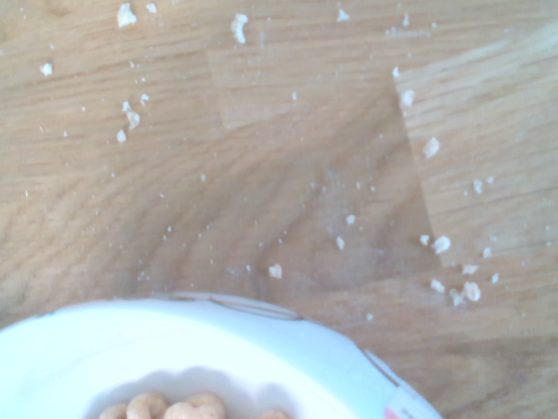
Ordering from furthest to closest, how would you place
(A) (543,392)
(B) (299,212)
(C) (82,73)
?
(C) (82,73)
(B) (299,212)
(A) (543,392)

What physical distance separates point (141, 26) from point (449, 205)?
0.332ft

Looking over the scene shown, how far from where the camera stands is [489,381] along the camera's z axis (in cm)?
14.6

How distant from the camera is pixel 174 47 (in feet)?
0.571

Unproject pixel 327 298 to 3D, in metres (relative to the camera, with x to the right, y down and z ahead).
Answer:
(0.013, 0.023, 0.160)

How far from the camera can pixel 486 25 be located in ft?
0.471

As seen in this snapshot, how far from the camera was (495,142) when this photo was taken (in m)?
0.144

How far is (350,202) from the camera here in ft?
0.515

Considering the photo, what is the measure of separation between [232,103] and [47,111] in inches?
2.48

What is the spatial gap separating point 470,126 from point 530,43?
23mm

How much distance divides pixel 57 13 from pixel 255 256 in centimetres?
9.8

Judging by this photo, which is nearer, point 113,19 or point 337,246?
point 337,246

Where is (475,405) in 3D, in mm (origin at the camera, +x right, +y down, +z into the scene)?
(47, 47, 147)

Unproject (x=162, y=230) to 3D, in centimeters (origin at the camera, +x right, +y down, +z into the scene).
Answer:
(-3.4, 0.6, 17.8)

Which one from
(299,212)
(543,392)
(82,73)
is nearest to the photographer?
(543,392)

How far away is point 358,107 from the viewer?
155 millimetres

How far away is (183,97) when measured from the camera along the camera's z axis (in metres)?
0.174

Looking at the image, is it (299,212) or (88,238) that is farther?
(88,238)

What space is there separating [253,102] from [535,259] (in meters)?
0.082

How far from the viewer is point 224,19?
168 mm

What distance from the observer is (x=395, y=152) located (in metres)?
0.152
